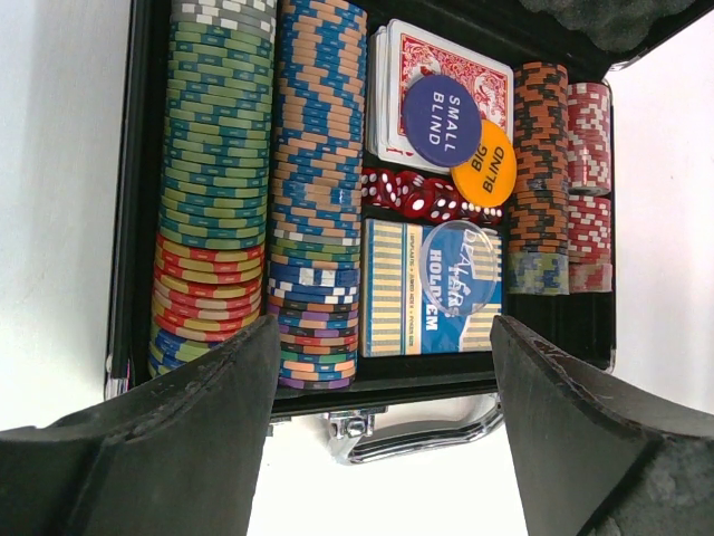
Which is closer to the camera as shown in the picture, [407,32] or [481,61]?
[407,32]

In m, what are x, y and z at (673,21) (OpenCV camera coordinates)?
(0.199, -0.155, 0.285)

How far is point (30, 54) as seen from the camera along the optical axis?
0.188 meters

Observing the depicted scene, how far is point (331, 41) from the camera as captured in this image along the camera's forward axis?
20.4cm

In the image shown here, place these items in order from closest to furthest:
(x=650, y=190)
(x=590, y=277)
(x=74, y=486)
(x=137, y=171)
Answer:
(x=74, y=486) < (x=137, y=171) < (x=590, y=277) < (x=650, y=190)

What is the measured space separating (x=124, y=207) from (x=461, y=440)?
0.215 metres

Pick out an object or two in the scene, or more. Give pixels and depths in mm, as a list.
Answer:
- red deck (440, 51): 251 mm
- blue deck (401, 303): 235 mm

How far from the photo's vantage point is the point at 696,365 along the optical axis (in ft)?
1.442

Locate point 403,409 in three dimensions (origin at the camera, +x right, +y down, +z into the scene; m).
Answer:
(0.026, 0.079, 0.265)

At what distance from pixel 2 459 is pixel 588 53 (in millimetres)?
350

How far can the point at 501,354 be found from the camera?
0.133 m

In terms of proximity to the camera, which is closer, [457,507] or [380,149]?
[380,149]

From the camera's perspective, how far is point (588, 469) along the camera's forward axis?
0.074m

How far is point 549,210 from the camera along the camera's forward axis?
0.879 feet

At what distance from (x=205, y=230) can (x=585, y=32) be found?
0.269 meters

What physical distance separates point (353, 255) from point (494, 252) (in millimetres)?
100

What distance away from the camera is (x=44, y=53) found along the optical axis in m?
0.190

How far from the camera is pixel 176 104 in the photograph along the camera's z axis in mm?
179
